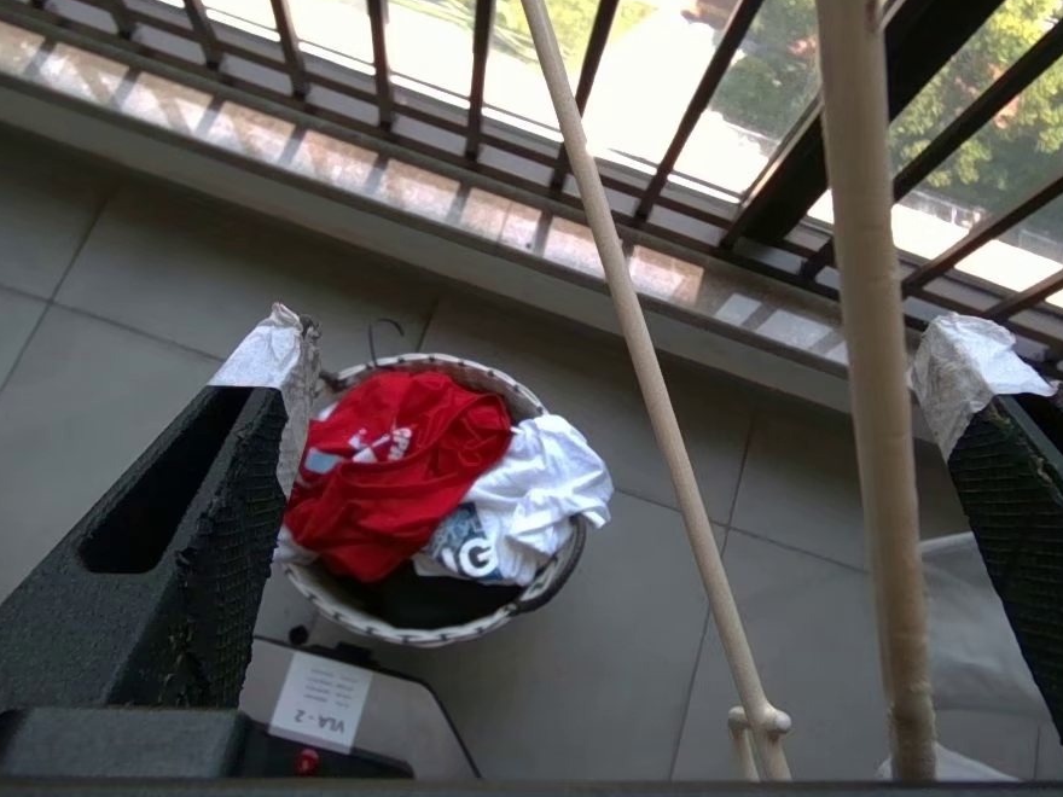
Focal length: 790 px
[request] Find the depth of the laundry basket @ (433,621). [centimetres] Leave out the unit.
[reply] 93.2
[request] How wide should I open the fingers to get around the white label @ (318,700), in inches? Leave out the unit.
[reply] 4.0
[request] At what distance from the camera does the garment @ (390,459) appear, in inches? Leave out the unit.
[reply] 34.6
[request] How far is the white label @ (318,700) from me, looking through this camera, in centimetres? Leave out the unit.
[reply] 94.3
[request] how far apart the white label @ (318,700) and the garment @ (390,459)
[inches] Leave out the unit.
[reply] 12.8
